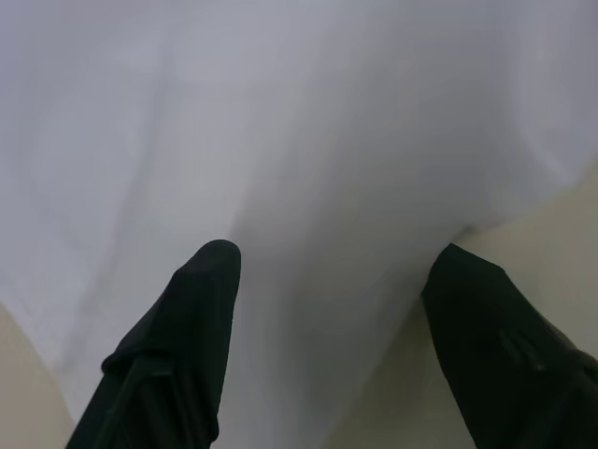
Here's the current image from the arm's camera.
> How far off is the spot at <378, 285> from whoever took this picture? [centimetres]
8.9 cm
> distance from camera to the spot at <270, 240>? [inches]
4.1 in
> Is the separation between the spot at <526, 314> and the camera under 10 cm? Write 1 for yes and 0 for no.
1
